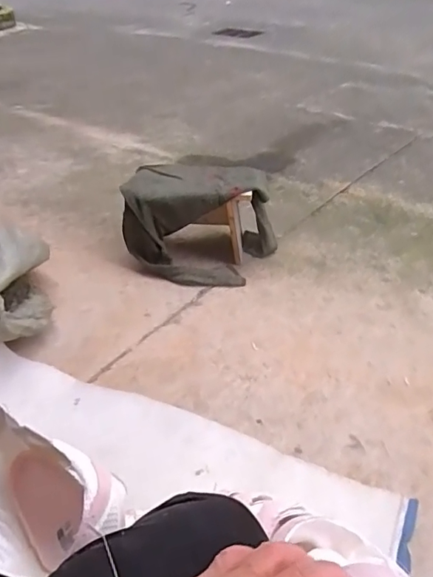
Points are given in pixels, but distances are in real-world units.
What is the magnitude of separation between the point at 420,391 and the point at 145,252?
0.783m

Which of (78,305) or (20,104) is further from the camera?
(20,104)

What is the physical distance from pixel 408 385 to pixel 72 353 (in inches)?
30.16

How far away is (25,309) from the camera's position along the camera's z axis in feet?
3.748

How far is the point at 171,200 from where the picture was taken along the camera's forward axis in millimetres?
1295

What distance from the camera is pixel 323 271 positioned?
1.396 metres

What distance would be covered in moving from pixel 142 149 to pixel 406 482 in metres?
1.800

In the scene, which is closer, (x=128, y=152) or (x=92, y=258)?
(x=92, y=258)

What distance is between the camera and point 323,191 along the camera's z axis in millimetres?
1823

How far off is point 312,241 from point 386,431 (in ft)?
2.385

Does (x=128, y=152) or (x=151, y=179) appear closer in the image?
(x=151, y=179)

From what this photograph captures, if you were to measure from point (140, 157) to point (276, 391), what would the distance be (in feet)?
4.615

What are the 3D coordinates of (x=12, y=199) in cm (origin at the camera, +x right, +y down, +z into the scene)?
(-74.1, -32.3, 176.7)

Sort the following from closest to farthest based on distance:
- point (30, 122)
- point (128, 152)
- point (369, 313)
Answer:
1. point (369, 313)
2. point (128, 152)
3. point (30, 122)

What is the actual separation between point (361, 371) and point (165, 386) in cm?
43.7

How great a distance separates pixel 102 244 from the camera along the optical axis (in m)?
1.480

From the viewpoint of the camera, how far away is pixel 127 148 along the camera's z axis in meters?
2.195

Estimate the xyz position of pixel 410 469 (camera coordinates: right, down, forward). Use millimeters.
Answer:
(355, 331, 878)

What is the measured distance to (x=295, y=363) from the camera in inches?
43.61

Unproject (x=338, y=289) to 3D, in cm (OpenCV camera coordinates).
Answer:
(33.5, 0.4, 132.0)

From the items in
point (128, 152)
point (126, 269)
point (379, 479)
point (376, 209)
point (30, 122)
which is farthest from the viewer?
point (30, 122)

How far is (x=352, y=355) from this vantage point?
1123 millimetres

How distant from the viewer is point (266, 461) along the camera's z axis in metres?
0.889
